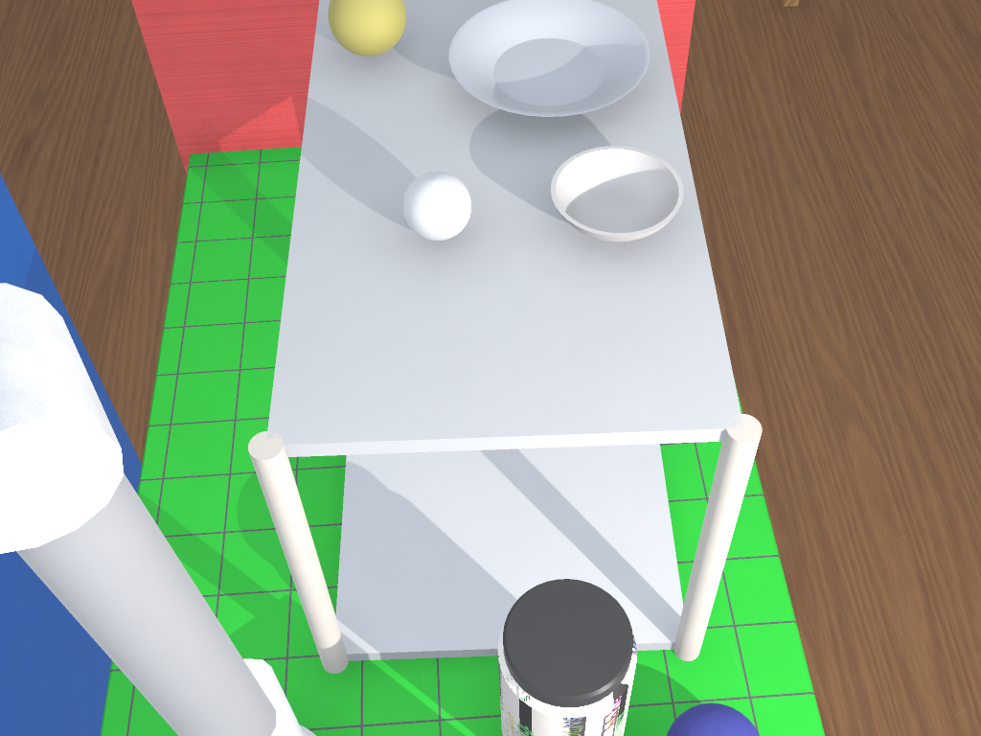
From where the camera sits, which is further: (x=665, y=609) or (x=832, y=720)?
(x=832, y=720)

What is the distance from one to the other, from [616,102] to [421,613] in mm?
404

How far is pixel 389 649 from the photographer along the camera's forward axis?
831mm

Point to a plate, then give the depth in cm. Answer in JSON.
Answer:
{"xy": [549, 57], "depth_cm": 82.0}

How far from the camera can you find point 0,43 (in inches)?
107.46

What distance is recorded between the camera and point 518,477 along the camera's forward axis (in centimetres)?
92.2

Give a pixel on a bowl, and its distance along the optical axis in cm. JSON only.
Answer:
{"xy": [617, 193], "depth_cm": 72.8}

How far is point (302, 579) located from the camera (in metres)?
0.717

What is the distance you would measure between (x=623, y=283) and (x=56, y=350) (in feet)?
1.216

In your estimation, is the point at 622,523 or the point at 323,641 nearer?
the point at 323,641

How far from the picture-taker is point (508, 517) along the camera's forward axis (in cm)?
89.8

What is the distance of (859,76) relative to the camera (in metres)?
2.563

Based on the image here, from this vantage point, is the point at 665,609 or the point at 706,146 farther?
the point at 706,146

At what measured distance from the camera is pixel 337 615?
33.42 inches

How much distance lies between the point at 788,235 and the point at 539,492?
4.916 feet

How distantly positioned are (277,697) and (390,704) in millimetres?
146

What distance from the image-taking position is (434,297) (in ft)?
2.235

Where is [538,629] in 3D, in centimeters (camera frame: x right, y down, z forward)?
(3.0, 16.1, 69.0)

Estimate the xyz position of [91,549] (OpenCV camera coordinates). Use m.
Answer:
(-0.159, 0.072, 0.446)
